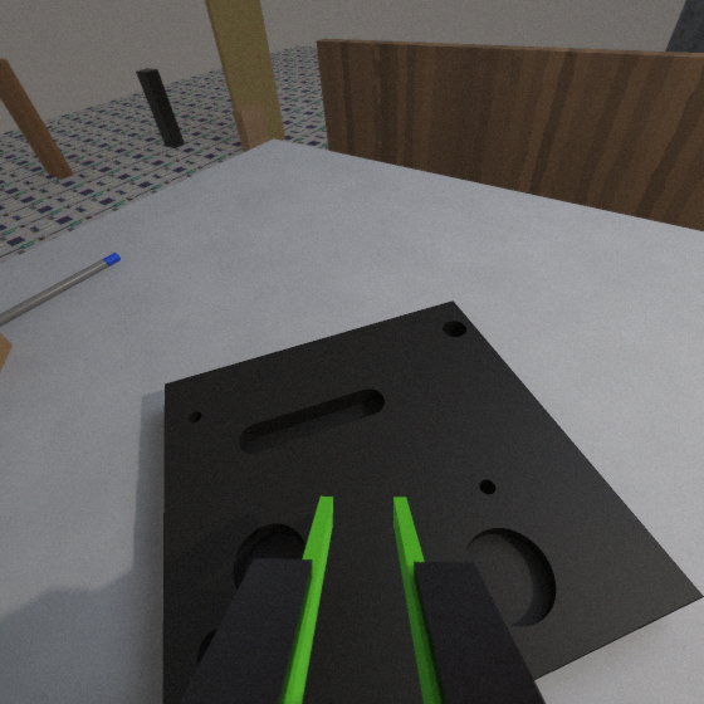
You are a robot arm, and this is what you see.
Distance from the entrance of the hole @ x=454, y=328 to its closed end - 1.1 cm
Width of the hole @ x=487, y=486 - 0.8 cm
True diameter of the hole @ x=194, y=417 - 0.8 cm
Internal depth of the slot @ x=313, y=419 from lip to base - 1.3 cm
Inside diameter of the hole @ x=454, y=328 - 1.6 cm
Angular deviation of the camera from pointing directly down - 43 deg
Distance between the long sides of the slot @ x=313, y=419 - 1.9 cm
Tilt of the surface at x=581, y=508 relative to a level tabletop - 0 deg
